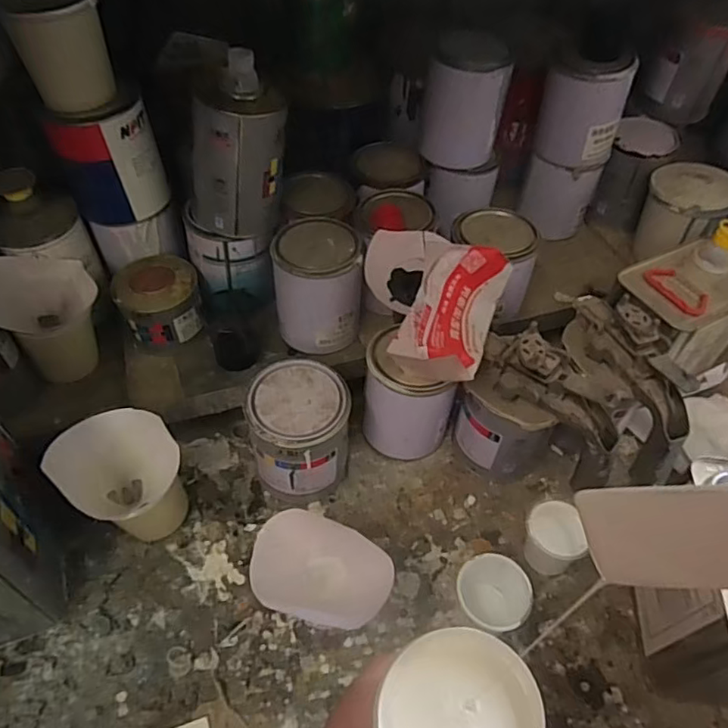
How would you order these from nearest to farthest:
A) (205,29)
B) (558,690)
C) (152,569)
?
(558,690), (152,569), (205,29)

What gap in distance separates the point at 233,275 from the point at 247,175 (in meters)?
0.138

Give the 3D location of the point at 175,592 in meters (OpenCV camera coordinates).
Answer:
(-0.196, 0.237, 0.603)

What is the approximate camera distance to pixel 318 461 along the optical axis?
0.599 metres

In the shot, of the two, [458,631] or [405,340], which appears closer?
[458,631]

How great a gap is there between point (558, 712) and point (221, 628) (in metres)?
0.333

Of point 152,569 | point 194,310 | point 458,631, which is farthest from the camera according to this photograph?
point 194,310

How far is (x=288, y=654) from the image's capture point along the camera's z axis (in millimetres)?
569

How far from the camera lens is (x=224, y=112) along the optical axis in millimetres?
567

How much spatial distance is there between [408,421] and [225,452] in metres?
0.224

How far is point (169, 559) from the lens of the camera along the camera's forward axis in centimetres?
62.6

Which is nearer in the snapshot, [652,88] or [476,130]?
[476,130]

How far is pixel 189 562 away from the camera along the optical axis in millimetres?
622

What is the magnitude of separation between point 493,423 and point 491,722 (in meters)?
0.335

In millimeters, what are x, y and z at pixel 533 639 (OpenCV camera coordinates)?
(170, 277, 585)

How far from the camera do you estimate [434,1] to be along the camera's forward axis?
101.1 centimetres

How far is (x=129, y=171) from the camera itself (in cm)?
63.6

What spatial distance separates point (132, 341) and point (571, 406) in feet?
1.702

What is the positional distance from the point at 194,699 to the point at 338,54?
0.736m

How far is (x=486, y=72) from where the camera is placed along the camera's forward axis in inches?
27.16

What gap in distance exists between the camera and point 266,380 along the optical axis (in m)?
0.610

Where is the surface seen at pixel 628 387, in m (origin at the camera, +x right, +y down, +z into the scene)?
(0.279, 0.025, 0.614)

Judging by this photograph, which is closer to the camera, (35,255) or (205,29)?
(35,255)
